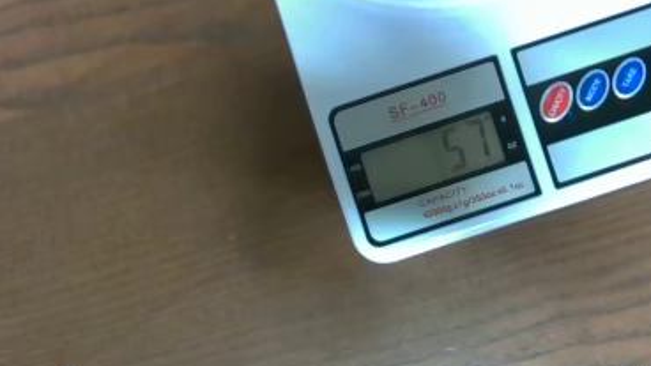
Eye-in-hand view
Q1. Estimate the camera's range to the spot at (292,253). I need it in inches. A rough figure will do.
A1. The camera is 9 in from the spot at (292,253).

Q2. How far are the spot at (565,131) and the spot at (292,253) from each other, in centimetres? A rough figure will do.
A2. Around 12 cm.

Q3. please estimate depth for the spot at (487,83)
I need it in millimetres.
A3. I'd say 215 mm.

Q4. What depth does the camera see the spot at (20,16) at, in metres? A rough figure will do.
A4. About 0.27 m.

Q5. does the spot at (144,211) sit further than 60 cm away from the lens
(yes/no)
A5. no

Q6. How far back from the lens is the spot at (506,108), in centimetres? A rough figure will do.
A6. Approximately 21 cm.

